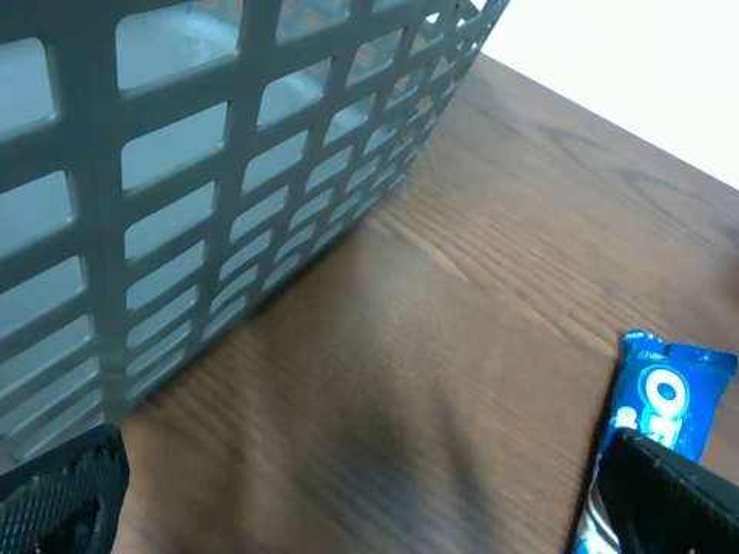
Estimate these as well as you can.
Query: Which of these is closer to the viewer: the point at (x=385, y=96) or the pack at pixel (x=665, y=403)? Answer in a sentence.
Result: When the point at (x=385, y=96) and the pack at pixel (x=665, y=403) are compared by distance to the camera, the closer is the point at (x=385, y=96).
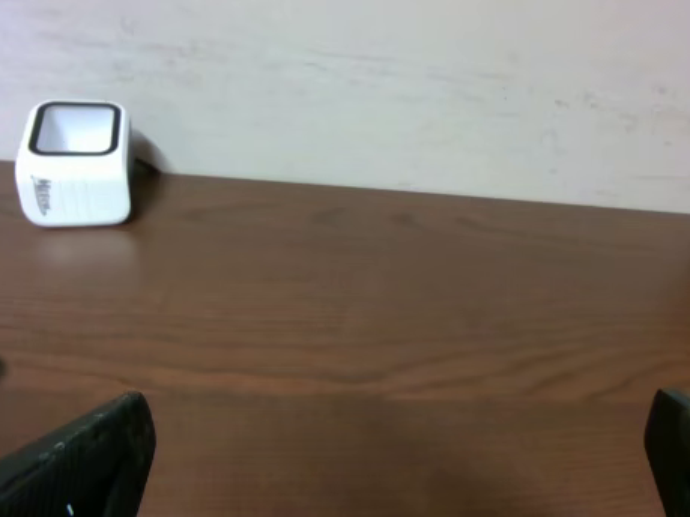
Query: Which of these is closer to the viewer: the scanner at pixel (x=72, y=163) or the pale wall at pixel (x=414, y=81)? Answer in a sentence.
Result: When the scanner at pixel (x=72, y=163) and the pale wall at pixel (x=414, y=81) are compared by distance to the camera, the closer is the scanner.
